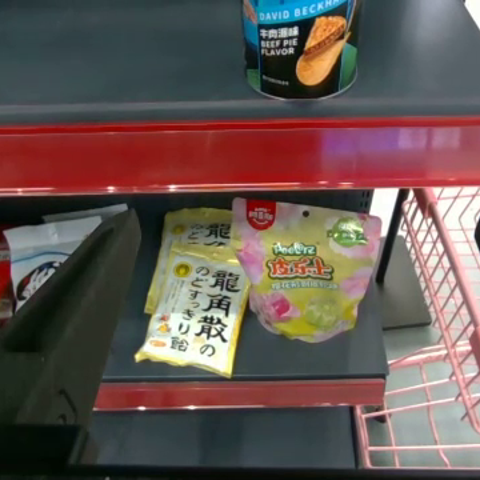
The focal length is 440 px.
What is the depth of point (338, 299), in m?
0.564
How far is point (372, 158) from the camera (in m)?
0.268
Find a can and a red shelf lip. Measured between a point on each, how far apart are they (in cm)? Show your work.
Can: pixel (302, 32), depth ≈ 22.1 cm
Red shelf lip: pixel (230, 394), depth ≈ 59.4 cm
Offset in the image plane ≈ 32.5 cm
Depth offset = 59.4 - 22.1 = 37.3 cm
Straight-line distance = √(offset in the image plane² + depth offset²) = √(32.5² + 37.3²) = 49.5 cm
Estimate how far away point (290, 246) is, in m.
0.519
